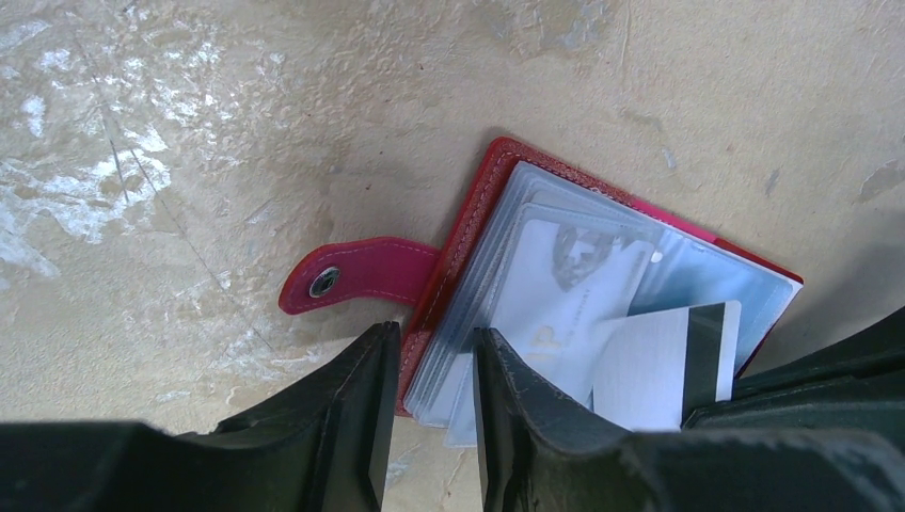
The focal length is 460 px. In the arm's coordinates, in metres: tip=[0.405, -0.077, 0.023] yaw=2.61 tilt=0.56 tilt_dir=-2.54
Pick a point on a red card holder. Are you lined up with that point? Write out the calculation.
Red card holder: at (394, 269)
Where the gripper would land: (432, 329)
Error right in the image ~ -0.011 m
Error up in the image ~ 0.021 m
Image right, in the arm's axes = (cos(yaw), sin(yaw)) = (cos(2.61), sin(2.61)) = (-0.862, 0.507)
Image up, in the arm's axes = (-sin(yaw), cos(yaw)) = (-0.507, -0.862)
Move = error right * image right + error up * image up = -0.011 * (-0.862, 0.507) + 0.021 * (-0.507, -0.862) = (-0.001, -0.024) m
Target = tip + move = (0.405, -0.077) + (-0.001, -0.024) = (0.404, -0.101) m
Distance to move = sqrt((-0.001)**2 + (-0.024)**2) = 0.024 m
Lined up (within 0.02 m)? 0.024 >= 0.02, so no
